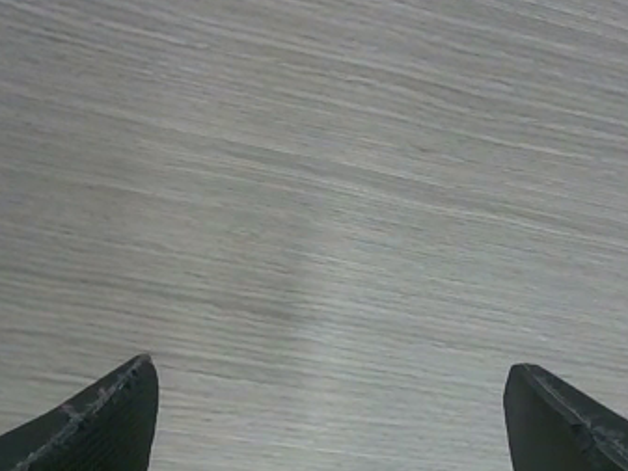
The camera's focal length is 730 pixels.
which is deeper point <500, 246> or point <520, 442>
Point <500, 246>.
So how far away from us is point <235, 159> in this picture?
Roughly 321 millimeters.
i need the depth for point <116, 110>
Roughly 313 millimeters.
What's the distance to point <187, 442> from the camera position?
Roughly 313 millimeters.
